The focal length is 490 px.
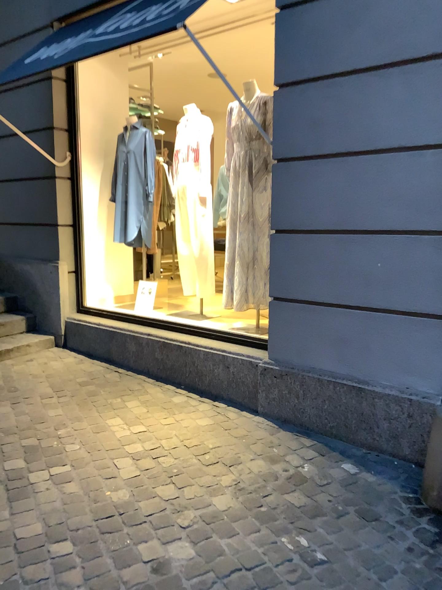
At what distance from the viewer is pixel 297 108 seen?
2.75 meters

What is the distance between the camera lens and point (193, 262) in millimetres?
4043

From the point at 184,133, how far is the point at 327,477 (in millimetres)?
2763

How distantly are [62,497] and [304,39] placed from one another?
2571mm

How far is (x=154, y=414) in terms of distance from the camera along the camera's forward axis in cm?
298

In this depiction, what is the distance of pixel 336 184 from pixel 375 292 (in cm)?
62

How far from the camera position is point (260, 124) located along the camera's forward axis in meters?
3.46

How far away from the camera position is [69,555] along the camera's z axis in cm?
178

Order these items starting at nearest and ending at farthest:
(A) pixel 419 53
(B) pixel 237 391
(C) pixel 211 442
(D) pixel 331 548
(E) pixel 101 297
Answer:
(D) pixel 331 548 → (A) pixel 419 53 → (C) pixel 211 442 → (B) pixel 237 391 → (E) pixel 101 297

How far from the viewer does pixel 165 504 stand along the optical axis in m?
2.09

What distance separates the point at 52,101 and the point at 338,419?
3455mm

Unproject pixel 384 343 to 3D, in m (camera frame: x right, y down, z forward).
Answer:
(0.86, 0.29, 2.58)

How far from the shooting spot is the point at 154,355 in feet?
12.0

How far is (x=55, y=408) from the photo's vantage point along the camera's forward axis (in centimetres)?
303

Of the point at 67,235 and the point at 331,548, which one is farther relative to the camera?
the point at 67,235

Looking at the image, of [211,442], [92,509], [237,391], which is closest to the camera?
[92,509]

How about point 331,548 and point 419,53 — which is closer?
point 331,548

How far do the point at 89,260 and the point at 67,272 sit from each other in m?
0.28

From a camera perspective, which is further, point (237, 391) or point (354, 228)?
point (237, 391)

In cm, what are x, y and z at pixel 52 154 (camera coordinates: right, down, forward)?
(-142, -114, 418)

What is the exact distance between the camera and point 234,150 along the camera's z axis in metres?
3.50

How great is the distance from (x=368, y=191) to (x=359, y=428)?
1272 millimetres

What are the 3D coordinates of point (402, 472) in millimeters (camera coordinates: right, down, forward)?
(882, 887, 2369)
